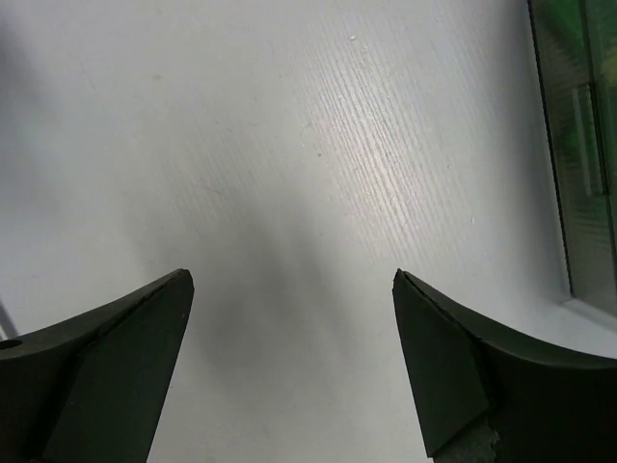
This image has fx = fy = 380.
Q1. Along the viewing direction, how far away is point (127,415)? [cm] Tell me briefly.
A1. Roughly 9.7 cm.

Q2. what is distance of point (459,86) to the camera
[cm] Tell me briefly.
A2. Maybe 28.0 cm.

Q3. Give me the range from the camera to point (135,51). [cm] Answer in a sentence.
A3. It's 28.3 cm away.

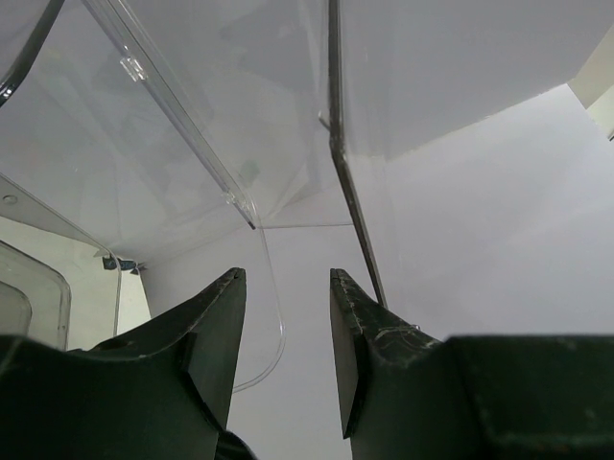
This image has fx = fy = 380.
Q4. Along the viewing direction, how far away is point (281,199)? [cm] Tell me briefly.
A4. Roughly 72.8 cm.

Q5. what is distance of point (167,412) to the camera
[cm] Tell me briefly.
A5. Maybe 6.6 cm.

Q6. Give me the range from the camera to point (364,344). [cm] Answer in a sentence.
A6. It's 7.5 cm away.

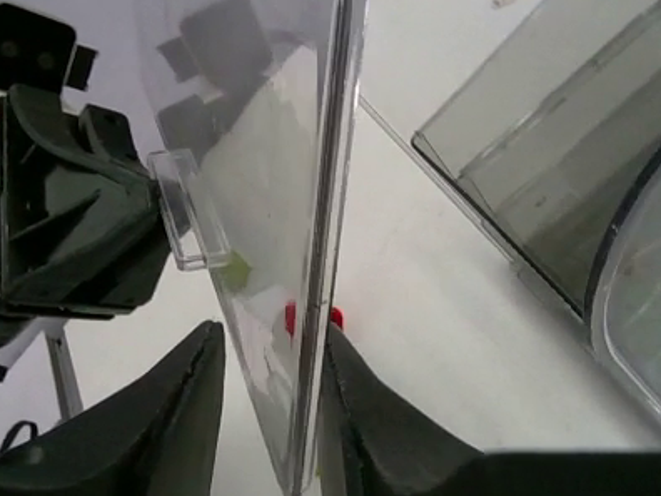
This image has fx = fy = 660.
Q7. Along the viewing direction, how far away is point (54,126)? [cm] Tell me briefly.
A7. Roughly 28.1 cm.

Q8. what is distance of point (519,29) to the camera
[cm] Tell me briefly.
A8. Maybe 62.1 cm.

Q9. Give me the range from the camera to point (630,156). [cm] Answer in a sentence.
A9. It's 48.5 cm away.

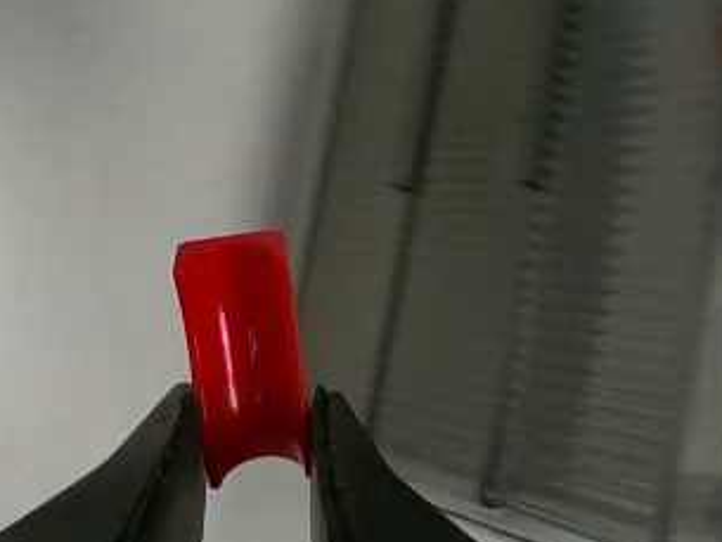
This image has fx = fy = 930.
Q10. Along the viewing direction, how far away is point (609,538)? [cm] Tell me briefly.
A10. Roughly 21.6 cm.

Q11. what is distance of point (384,427) to the camera
[cm] Tell me briefly.
A11. Maybe 27.9 cm.

Q12. Give me the range from the camera to point (152,185). [cm] Answer in a sentence.
A12. It's 29.5 cm away.

